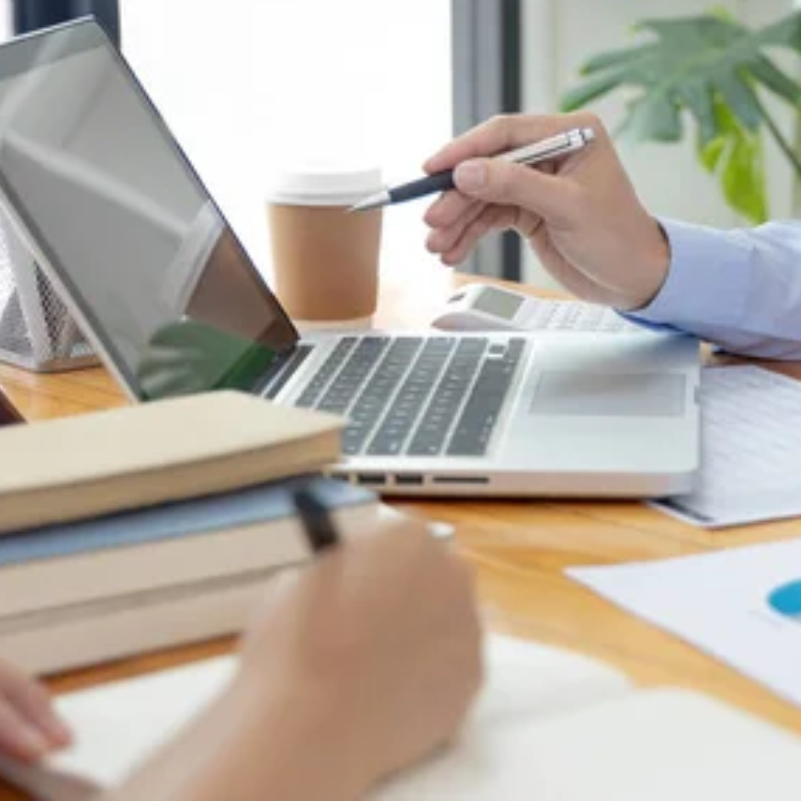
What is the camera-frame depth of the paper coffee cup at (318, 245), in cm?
152.3
